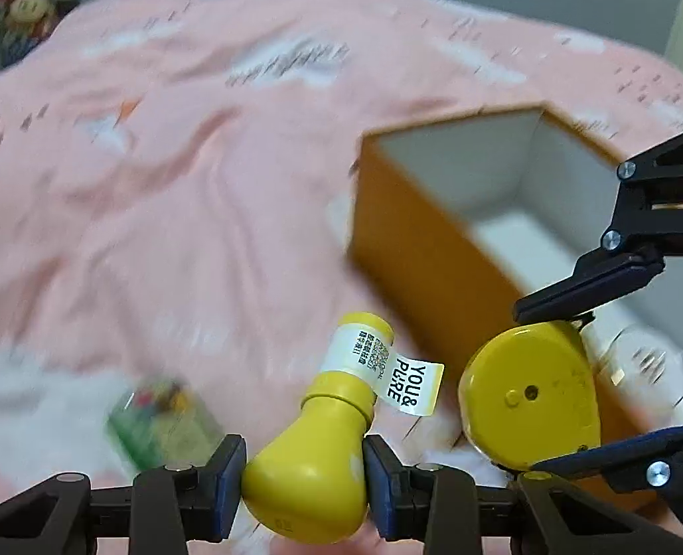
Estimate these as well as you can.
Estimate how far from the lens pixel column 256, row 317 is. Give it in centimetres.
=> 33.2 centimetres
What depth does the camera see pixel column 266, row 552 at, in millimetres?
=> 230 millimetres
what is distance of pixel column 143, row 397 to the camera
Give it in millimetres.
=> 238 millimetres
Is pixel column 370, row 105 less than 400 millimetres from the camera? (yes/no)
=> no
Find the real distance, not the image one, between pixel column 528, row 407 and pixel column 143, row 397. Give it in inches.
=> 7.4 inches
